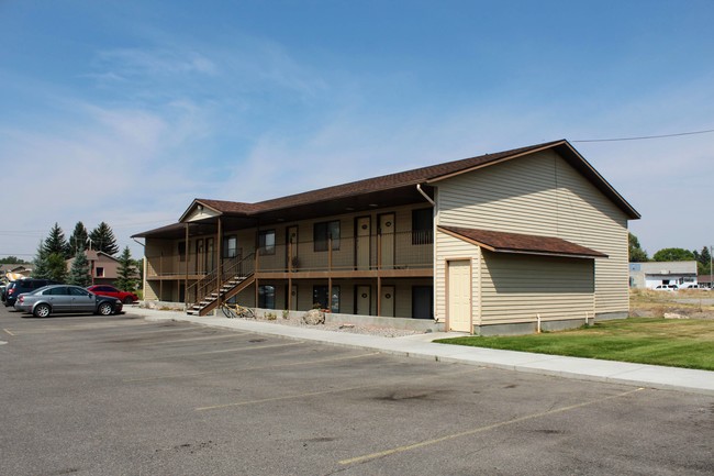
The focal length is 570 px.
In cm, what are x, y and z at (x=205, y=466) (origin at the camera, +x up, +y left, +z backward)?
(-223, 147, -556)

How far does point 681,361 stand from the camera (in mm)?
12281

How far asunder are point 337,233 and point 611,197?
12715mm

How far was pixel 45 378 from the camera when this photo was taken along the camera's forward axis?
35.3 ft

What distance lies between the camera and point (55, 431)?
6.88 metres

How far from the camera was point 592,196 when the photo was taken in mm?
25531

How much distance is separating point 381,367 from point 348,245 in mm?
13464

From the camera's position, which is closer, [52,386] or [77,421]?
[77,421]

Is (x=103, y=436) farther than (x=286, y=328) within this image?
No

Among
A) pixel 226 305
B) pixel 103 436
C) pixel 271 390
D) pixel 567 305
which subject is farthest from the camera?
pixel 226 305

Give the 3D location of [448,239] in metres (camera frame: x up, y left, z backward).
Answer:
(-0.04, -3.03, -18.89)

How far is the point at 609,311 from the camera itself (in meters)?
25.8

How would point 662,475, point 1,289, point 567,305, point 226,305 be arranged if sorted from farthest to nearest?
1. point 1,289
2. point 226,305
3. point 567,305
4. point 662,475

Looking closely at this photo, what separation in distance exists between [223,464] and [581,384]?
7.32 meters

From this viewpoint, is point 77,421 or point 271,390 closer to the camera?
point 77,421

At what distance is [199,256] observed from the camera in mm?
38031

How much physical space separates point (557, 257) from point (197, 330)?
13611mm

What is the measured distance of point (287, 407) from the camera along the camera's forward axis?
830 centimetres

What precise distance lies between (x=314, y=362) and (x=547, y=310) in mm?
10549

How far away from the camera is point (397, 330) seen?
19.1 metres

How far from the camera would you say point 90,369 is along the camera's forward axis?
11.9 meters

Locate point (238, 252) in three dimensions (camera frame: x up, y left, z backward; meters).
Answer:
(-0.83, 6.89, -33.31)

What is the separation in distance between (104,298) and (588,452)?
29.4m
